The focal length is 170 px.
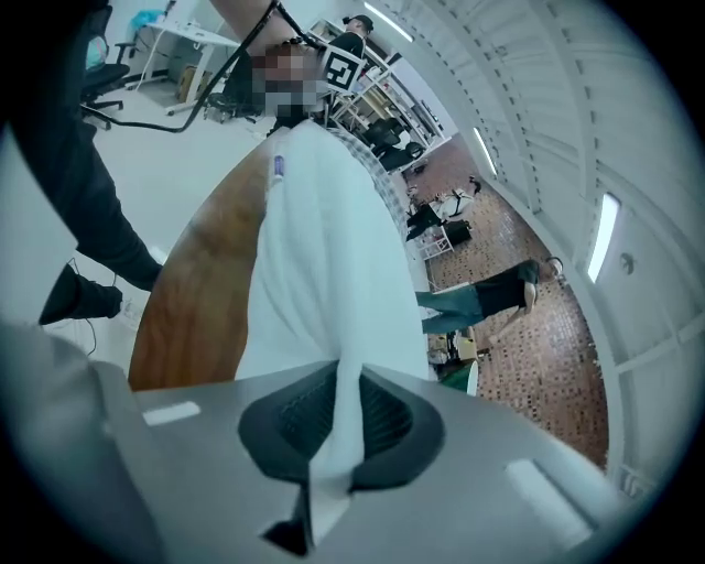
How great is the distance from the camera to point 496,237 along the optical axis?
301.2 cm

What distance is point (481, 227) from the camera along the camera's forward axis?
134.28 inches

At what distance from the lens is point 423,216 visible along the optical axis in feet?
9.328

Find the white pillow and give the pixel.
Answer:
[326,252]

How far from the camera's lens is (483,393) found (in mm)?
1845

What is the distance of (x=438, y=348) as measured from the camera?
235.9 centimetres

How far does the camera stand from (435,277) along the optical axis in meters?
3.662

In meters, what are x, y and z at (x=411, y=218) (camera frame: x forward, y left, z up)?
(3.079, -1.197, 1.204)

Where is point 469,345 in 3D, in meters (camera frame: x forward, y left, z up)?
(2.098, -1.783, -0.983)

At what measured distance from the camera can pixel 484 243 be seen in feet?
10.423

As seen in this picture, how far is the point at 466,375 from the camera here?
5.685 feet
